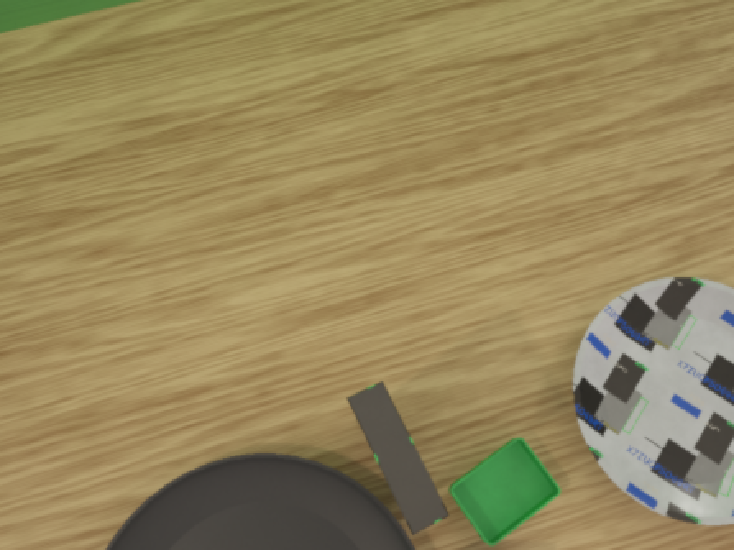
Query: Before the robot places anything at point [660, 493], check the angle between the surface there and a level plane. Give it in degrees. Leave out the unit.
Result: 29
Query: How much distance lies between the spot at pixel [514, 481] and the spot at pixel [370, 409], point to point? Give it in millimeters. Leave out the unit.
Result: 184
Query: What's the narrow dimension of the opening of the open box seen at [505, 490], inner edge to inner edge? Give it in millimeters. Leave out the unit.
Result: 45
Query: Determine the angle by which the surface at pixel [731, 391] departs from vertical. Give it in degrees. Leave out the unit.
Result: 90
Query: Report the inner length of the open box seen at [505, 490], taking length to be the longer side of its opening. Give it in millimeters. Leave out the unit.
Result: 62
